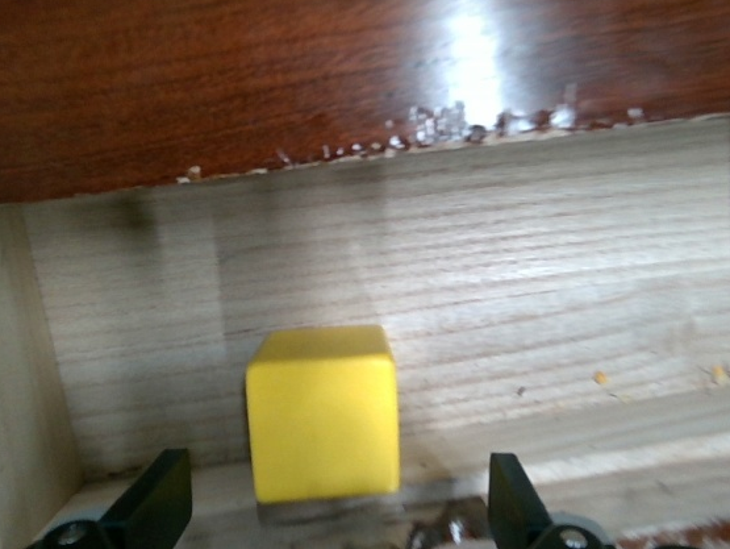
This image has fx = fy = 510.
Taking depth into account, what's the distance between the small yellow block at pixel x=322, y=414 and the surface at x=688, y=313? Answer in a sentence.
A straight line from the small yellow block at pixel x=322, y=414 to the surface at x=688, y=313 would be 16.4 cm long.
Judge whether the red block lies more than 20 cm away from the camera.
I don't see the red block anywhere in the frame.
